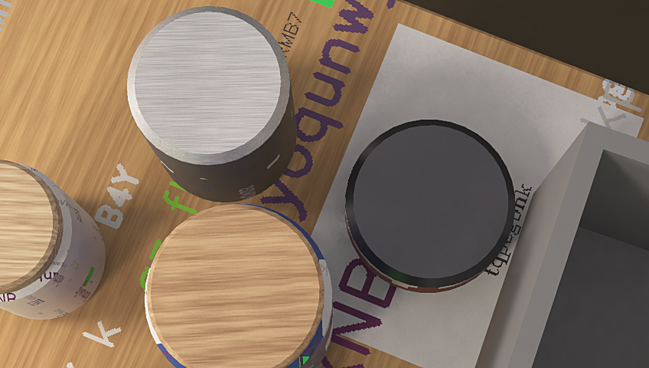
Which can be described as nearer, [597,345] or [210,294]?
[210,294]

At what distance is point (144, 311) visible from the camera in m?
0.733

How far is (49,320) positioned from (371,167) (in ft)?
0.604

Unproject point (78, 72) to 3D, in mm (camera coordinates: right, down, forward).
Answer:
(-131, -59, 756)

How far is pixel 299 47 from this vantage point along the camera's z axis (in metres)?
0.757

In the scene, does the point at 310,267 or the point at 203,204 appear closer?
the point at 310,267

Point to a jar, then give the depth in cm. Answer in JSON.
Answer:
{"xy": [239, 292], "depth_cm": 59.3}

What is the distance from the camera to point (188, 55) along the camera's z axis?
25.32 inches

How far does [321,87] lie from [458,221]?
109 mm

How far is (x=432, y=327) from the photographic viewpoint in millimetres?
730

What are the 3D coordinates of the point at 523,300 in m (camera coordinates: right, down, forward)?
(0.082, 0.048, 0.590)

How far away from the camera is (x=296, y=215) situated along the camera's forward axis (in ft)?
2.431

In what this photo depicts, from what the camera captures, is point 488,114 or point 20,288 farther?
point 488,114

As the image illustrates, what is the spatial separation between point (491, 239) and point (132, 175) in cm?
19.1

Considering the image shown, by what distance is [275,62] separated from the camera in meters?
0.642

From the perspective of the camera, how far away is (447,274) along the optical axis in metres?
0.699

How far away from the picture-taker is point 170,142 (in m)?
0.636

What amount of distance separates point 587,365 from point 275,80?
22.4cm
